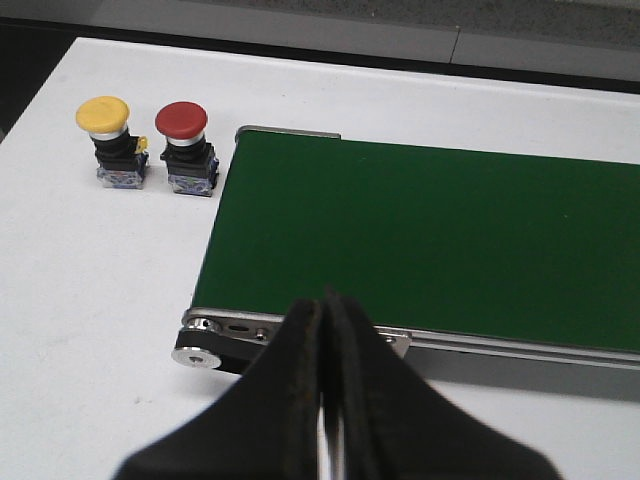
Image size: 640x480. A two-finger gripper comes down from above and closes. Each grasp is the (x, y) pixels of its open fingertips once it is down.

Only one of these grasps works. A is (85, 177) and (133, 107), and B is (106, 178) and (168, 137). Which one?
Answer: A

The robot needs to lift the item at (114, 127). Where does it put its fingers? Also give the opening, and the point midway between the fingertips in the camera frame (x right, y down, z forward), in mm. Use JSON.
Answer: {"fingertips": [[74, 153], [151, 130]], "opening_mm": 60, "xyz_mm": [-166, -61, 394]}

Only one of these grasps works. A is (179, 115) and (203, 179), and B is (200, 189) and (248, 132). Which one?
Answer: A

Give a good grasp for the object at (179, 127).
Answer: [[149, 153], [225, 138]]

